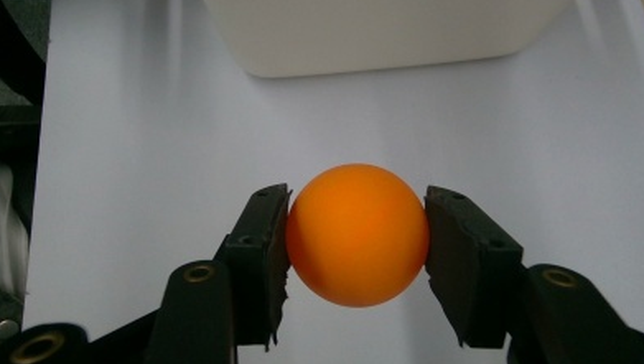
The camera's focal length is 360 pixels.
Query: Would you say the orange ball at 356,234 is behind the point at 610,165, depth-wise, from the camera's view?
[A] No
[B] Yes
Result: A
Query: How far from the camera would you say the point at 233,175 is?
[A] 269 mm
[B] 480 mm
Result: A
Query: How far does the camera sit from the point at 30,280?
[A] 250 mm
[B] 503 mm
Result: A
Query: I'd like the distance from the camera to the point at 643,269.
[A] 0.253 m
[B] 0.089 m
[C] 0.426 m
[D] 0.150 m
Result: A
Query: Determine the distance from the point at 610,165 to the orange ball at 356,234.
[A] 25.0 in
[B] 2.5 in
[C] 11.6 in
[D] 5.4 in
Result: C
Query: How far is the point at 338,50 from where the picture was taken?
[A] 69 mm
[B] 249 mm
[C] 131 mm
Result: B
